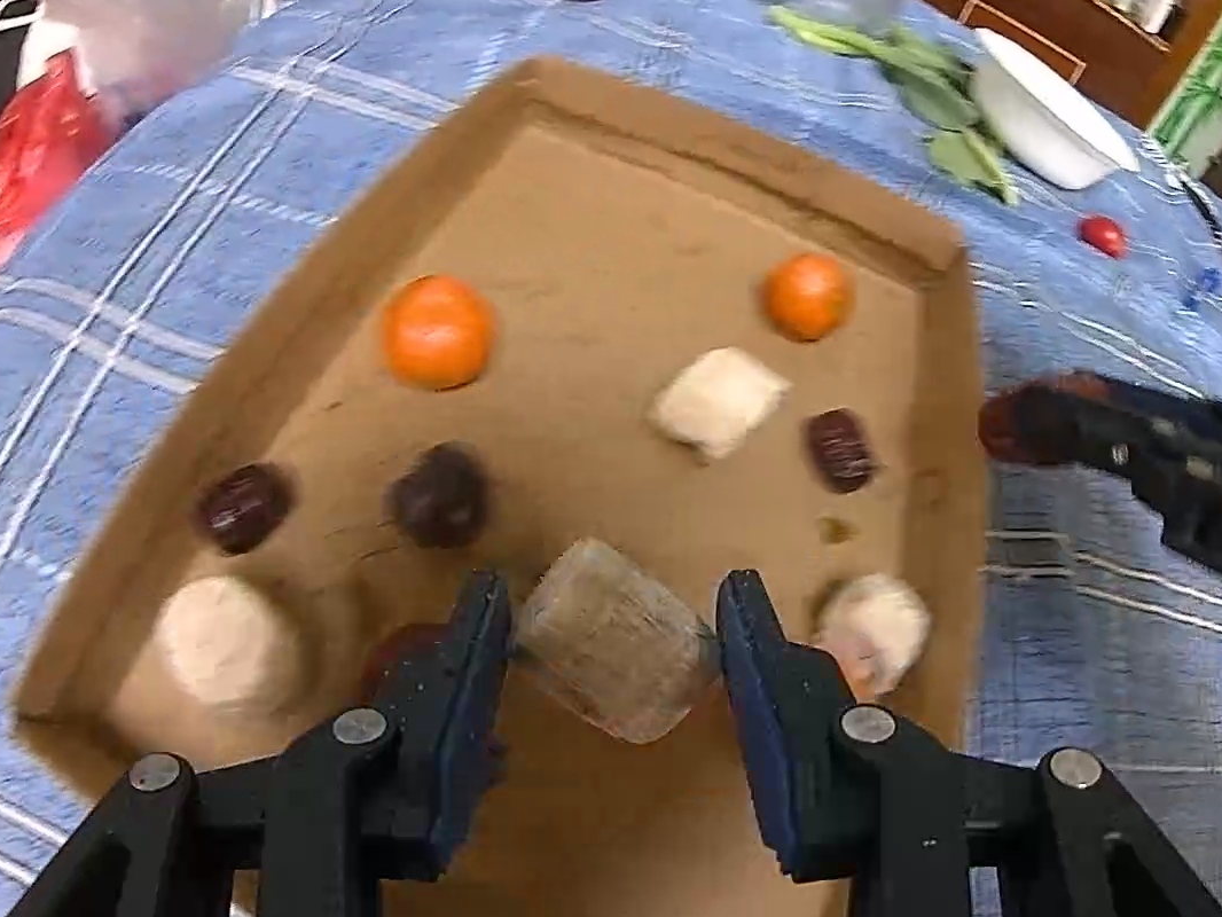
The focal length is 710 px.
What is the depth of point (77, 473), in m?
0.162
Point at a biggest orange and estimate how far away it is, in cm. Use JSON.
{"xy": [436, 323], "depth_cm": 19.2}
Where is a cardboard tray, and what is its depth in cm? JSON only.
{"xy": [615, 914], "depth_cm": 13.6}
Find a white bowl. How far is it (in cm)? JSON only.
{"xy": [1034, 111], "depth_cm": 36.5}
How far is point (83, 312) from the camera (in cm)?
18.5
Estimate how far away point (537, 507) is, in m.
0.194
